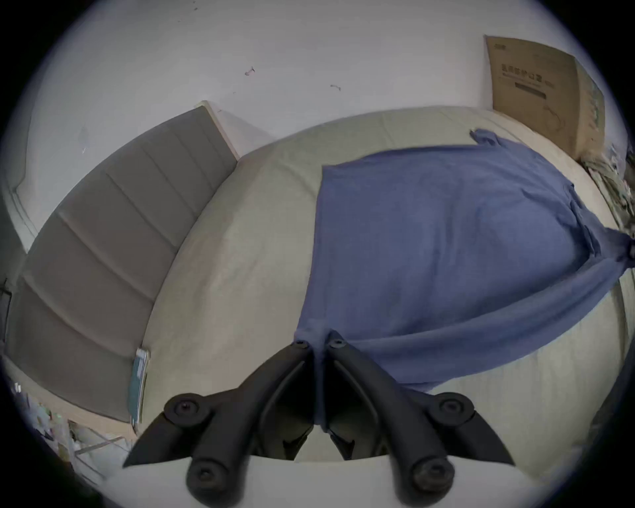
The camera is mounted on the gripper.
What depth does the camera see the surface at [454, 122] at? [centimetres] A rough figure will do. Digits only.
43
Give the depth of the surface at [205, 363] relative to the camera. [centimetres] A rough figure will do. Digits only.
20
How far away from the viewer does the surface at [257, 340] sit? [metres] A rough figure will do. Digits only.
0.21
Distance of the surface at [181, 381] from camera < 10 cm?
No.
